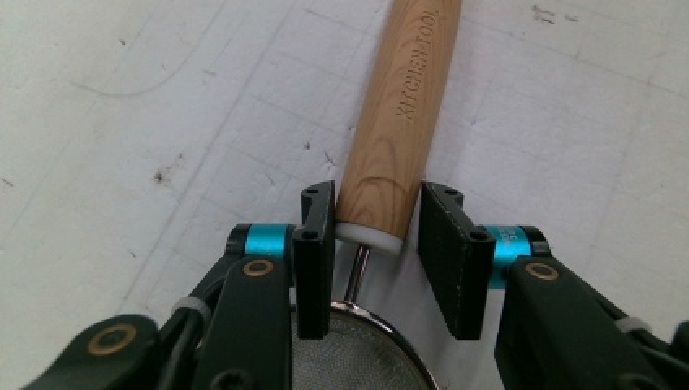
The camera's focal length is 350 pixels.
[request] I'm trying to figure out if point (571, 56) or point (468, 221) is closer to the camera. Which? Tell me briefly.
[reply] Looks like point (468, 221).
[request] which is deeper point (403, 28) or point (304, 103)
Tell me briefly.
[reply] Point (304, 103), by depth.
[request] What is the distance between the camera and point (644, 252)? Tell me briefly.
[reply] Maybe 10.6 cm.
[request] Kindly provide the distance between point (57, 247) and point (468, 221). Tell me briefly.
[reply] About 13.3 cm apart.
